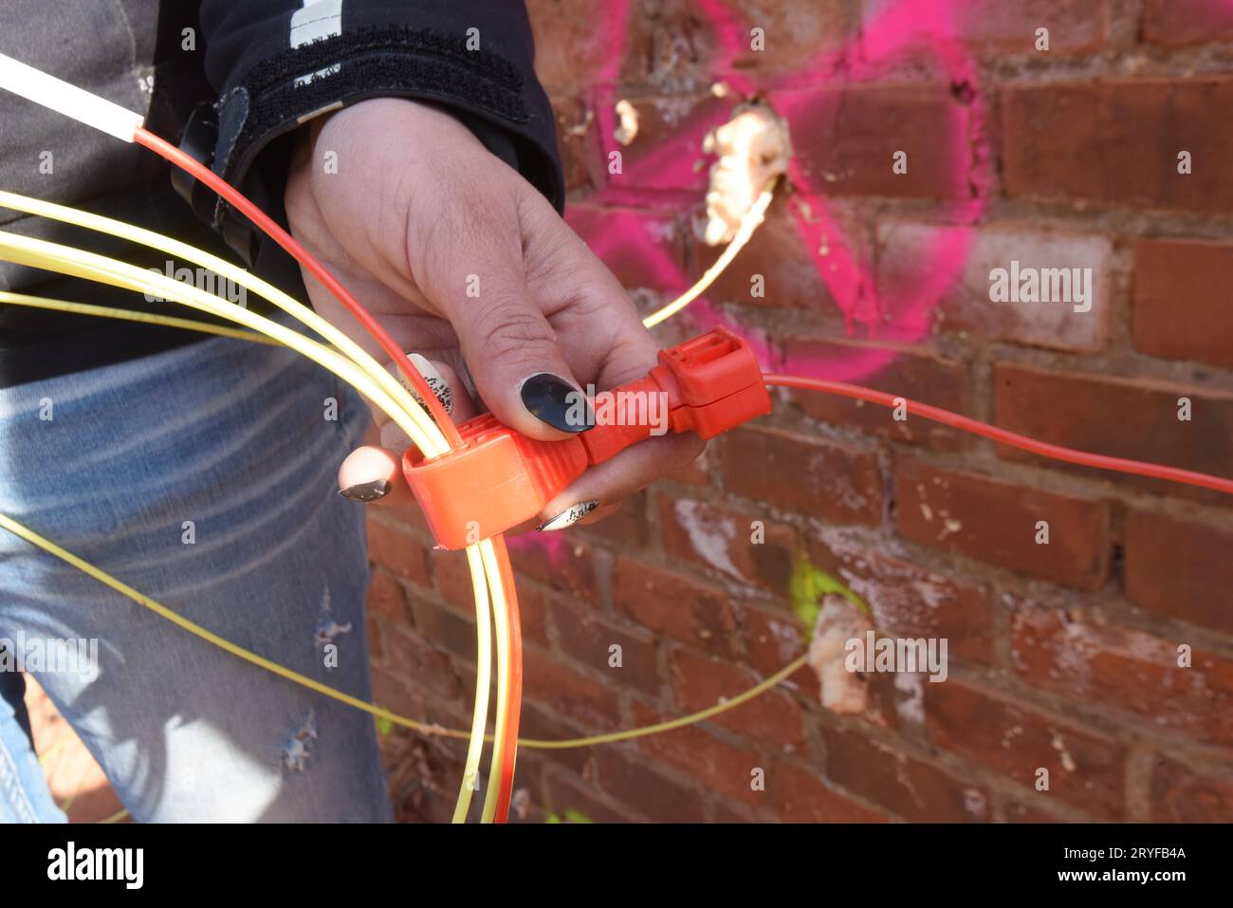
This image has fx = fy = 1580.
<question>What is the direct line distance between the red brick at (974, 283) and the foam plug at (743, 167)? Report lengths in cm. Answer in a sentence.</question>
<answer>I get 21.3 centimetres.</answer>
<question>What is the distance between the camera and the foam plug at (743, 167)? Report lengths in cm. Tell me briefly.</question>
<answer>About 124.5 centimetres.</answer>
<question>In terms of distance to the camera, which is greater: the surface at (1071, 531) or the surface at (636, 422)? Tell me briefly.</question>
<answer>The surface at (1071, 531), by depth.</answer>
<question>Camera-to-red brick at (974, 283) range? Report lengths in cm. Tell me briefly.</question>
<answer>114.9 centimetres or so.</answer>
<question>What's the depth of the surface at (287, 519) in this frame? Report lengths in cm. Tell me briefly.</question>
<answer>Approximately 120.5 centimetres.</answer>
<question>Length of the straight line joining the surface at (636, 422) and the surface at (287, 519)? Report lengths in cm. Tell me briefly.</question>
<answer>Close to 38.0 centimetres.</answer>
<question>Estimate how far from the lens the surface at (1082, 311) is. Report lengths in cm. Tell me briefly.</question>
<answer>Roughly 109.7 centimetres from the viewpoint.</answer>
